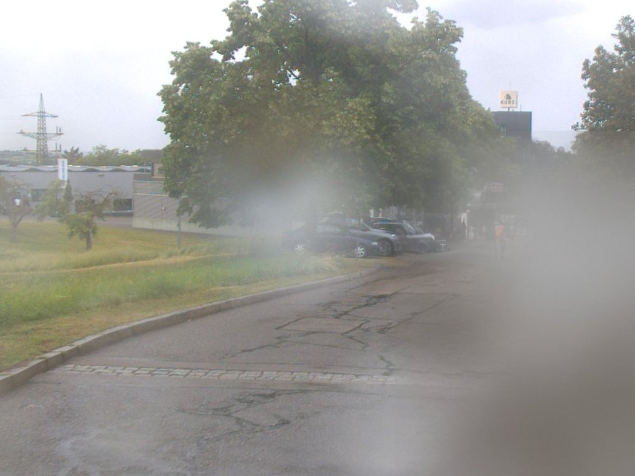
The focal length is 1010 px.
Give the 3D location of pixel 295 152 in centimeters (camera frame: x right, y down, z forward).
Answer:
(-64, -237, 2942)

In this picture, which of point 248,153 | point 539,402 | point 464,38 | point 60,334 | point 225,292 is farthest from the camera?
point 464,38

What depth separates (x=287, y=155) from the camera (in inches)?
1146

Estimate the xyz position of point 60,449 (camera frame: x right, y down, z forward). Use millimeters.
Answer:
(-1676, 1319, 6746)

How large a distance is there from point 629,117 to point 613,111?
95cm

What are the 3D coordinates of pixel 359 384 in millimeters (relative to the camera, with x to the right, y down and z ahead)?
(406, 1351, 9722)

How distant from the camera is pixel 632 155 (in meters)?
31.5

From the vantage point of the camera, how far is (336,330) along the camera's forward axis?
46.7 ft

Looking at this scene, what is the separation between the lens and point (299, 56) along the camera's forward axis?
32098mm

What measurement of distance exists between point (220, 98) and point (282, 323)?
55.3 ft

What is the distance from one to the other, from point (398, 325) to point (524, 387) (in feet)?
16.5

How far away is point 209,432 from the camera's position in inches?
292

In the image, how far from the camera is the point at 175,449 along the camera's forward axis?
687cm

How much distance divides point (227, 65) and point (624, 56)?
13062mm

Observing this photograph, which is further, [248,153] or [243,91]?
[243,91]

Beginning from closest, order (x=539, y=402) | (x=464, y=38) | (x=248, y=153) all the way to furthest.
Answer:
(x=539, y=402)
(x=248, y=153)
(x=464, y=38)

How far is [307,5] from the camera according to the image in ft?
96.9

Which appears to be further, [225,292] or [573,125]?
[573,125]

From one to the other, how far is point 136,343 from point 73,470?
19.5 feet

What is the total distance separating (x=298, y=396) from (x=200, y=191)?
70.4ft

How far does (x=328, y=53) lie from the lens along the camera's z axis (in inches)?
1235

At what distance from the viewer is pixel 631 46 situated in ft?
109

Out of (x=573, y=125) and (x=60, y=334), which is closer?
(x=60, y=334)
